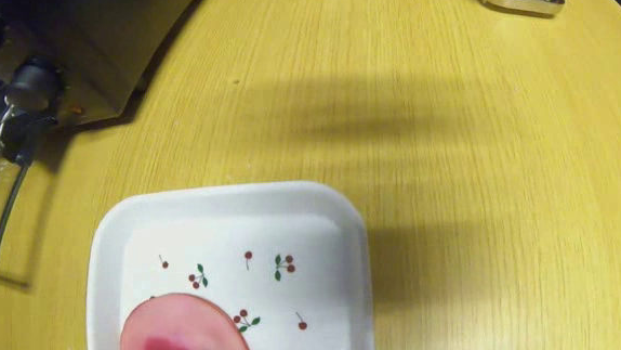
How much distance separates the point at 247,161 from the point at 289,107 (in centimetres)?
4.8

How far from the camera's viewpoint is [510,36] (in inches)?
9.01

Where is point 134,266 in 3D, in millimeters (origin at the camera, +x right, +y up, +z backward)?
(-110, -58, -193)

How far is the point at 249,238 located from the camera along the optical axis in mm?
187

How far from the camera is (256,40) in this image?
0.868ft

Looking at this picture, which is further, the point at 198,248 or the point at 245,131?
the point at 245,131

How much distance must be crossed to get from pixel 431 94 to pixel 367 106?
0.136 ft

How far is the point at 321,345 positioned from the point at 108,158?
212 mm

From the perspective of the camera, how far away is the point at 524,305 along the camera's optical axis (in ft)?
0.466

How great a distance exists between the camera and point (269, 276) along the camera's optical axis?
0.175 meters

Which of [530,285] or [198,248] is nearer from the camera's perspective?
[530,285]

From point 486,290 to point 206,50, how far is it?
0.927 ft

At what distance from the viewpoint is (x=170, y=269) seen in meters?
0.187

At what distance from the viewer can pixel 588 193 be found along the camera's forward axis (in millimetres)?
162

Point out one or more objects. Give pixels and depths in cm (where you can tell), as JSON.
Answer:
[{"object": "toaster oven", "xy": [66, 25]}, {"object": "plate", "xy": [326, 263], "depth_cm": 17.3}]

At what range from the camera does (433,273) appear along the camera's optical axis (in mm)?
160

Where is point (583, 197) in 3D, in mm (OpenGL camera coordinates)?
(156, -8, -161)
